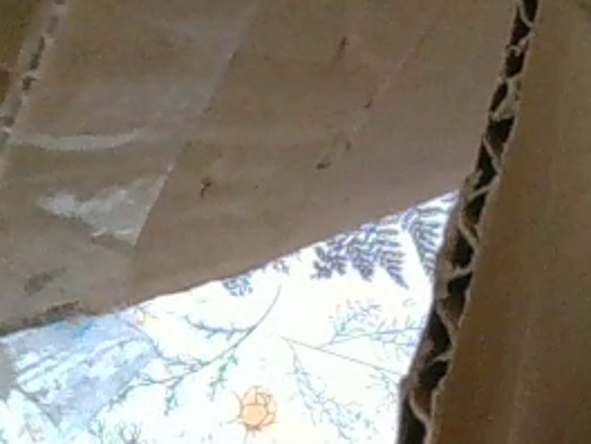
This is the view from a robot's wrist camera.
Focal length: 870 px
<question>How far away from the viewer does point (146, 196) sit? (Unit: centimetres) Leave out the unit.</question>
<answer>10.5</answer>
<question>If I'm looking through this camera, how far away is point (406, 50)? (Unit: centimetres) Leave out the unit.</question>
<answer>13.6</answer>
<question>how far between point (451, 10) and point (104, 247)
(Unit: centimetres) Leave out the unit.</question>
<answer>6.8</answer>
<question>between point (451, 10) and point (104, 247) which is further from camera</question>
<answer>point (451, 10)</answer>
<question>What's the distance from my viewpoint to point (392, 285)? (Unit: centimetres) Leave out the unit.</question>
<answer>32.3</answer>
